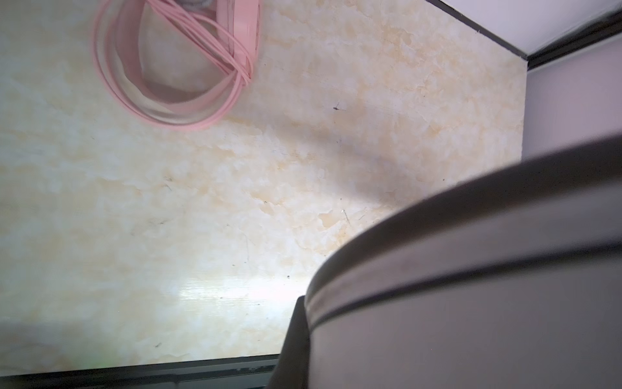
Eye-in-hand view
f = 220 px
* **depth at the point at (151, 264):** 12.0 inches.
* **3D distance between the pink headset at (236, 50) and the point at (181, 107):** 4.5 inches.
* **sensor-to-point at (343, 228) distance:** 16.1 inches.
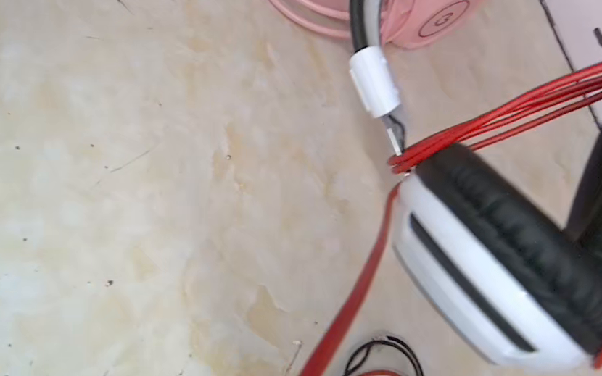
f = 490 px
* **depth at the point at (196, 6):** 16.0 inches.
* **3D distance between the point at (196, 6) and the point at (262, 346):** 10.4 inches.
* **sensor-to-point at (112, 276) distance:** 13.0 inches.
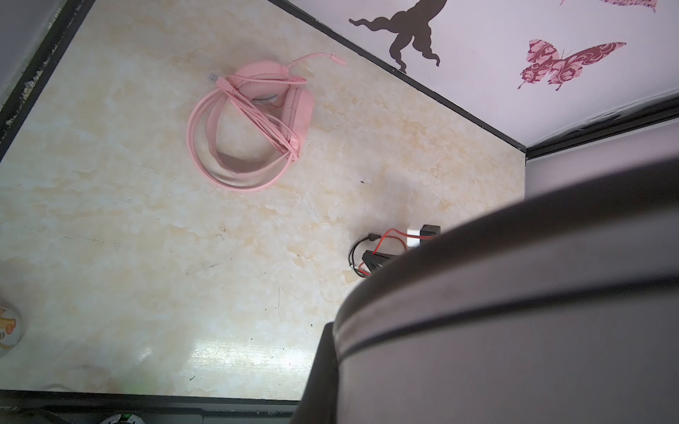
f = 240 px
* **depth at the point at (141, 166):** 15.0 inches.
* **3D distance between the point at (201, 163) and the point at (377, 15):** 19.0 inches.
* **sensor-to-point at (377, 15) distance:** 21.3 inches.
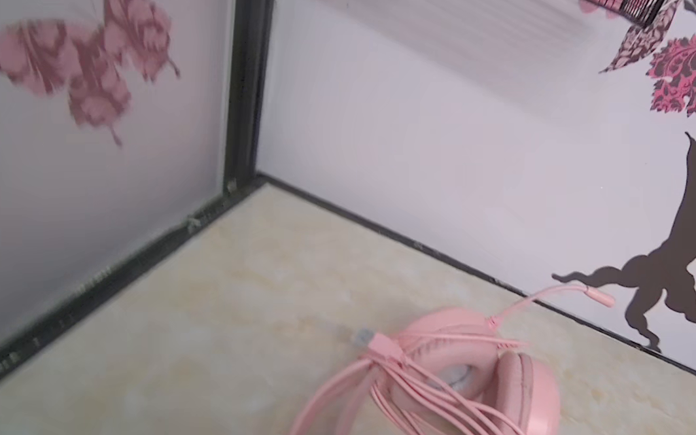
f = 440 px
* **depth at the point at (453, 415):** 11.9 inches.
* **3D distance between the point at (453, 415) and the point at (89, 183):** 14.9 inches.
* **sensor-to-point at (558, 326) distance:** 20.5 inches.
